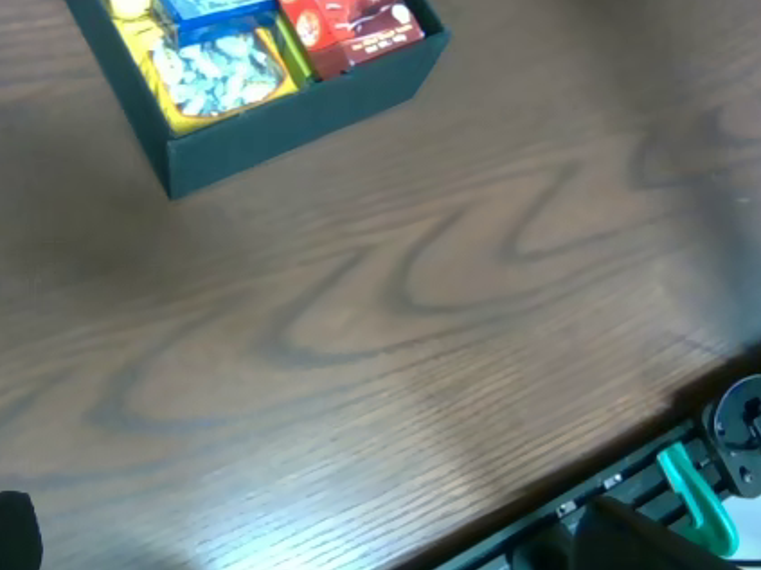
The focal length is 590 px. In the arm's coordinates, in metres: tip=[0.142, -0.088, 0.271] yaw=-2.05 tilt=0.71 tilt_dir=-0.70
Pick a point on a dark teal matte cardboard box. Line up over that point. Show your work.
Dark teal matte cardboard box: pixel (207, 155)
Spot straight below the gripper: (213, 476)
Error right in the picture ≈ -0.014 m
Error up in the picture ≈ 0.193 m
Picture right, in the arm's axes = (cos(yaw), sin(yaw)) = (cos(-2.05), sin(-2.05)) = (-0.461, -0.887)
Picture up, in the arm's axes = (-sin(yaw), cos(yaw)) = (0.887, -0.461)
Move = error right * picture right + error up * picture up = -0.014 * (-0.461, -0.887) + 0.193 * (0.887, -0.461) = (0.178, -0.077) m
New position = tip + move = (0.142, -0.088) + (0.178, -0.077) = (0.320, -0.165) m
Distance to move = sqrt(0.178^2 + (-0.077)^2) = 0.194 m
Lined up already (within 0.02 m)? 0.194 >= 0.02, so no
